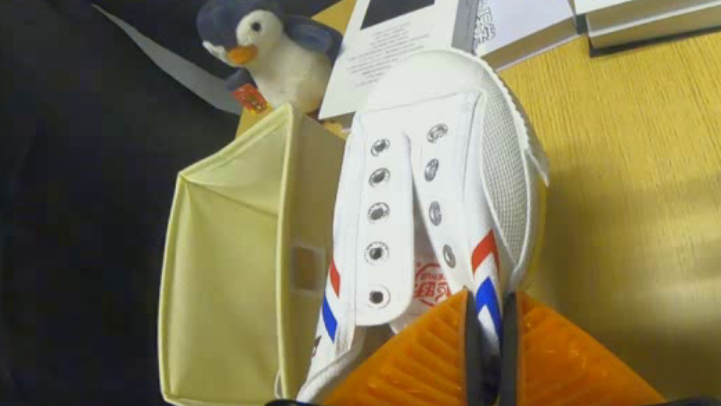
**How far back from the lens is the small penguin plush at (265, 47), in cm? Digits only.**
49.8

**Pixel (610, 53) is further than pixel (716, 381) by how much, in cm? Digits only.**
12.1

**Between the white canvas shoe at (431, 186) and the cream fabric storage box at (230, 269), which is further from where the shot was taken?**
cream fabric storage box

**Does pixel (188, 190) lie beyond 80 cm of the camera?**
No

